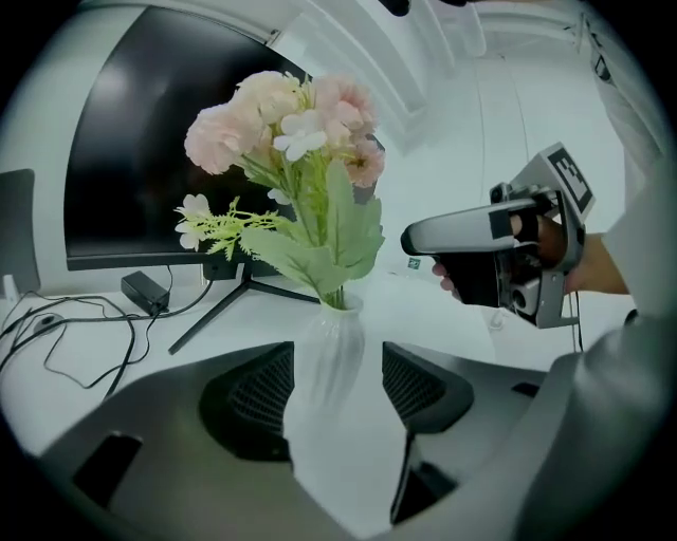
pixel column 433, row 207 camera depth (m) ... 0.902
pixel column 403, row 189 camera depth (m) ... 0.989
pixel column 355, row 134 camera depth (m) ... 0.098
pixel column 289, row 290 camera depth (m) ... 0.396
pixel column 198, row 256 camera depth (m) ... 0.184
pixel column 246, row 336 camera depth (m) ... 0.213
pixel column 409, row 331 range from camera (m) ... 0.326
